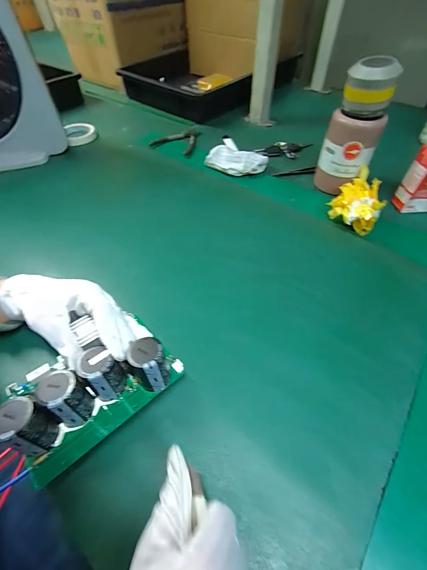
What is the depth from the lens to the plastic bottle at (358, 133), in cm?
48.1
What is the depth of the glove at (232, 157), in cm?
60.0
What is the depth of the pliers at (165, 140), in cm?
68.5
